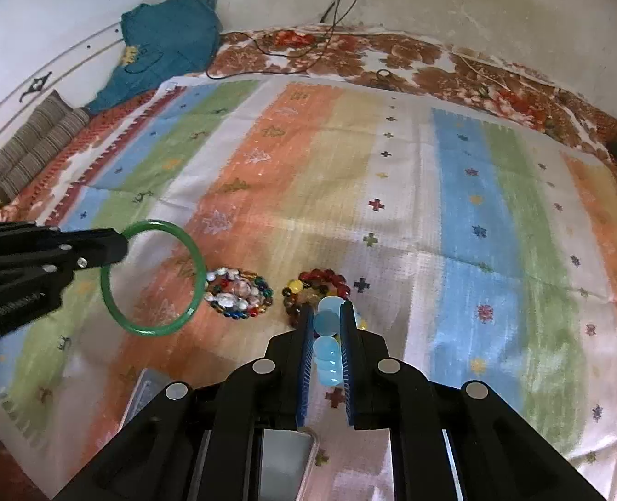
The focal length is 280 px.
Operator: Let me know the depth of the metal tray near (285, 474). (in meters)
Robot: 0.18 m.
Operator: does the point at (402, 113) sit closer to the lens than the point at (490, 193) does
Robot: No.
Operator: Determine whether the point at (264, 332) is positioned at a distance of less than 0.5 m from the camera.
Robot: Yes.
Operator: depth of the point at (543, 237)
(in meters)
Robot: 0.31 m.
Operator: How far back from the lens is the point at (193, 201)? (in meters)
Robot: 0.36 m.
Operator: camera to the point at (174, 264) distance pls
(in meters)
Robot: 0.31 m.
